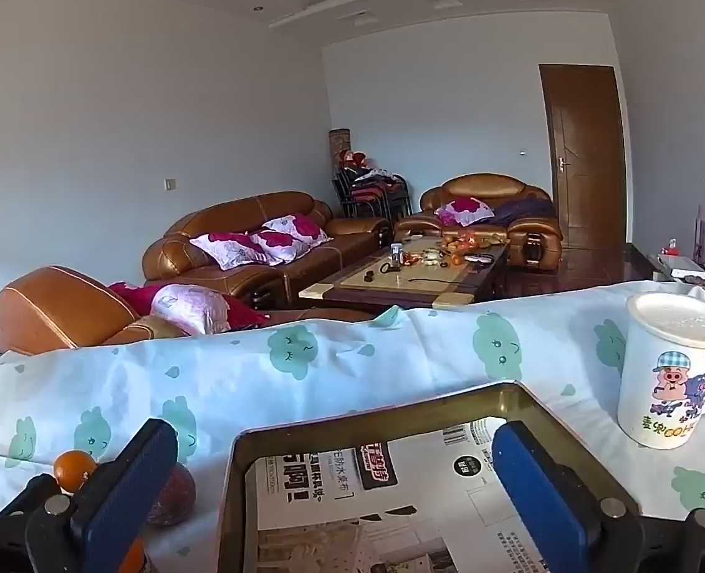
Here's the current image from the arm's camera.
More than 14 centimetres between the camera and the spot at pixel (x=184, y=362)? yep
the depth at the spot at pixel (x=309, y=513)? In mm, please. 207
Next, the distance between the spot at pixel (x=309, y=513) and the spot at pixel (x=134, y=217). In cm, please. 275.2
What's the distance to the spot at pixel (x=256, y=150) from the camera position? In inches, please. 137.9
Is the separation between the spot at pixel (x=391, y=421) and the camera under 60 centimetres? yep
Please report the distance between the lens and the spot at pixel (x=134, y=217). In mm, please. 2399
